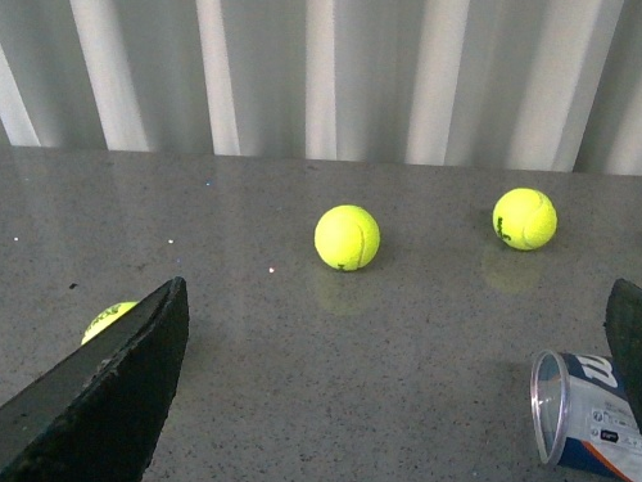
I need the distance between the fingertips and the can near (587, 429).
Answer: 0.300 m.
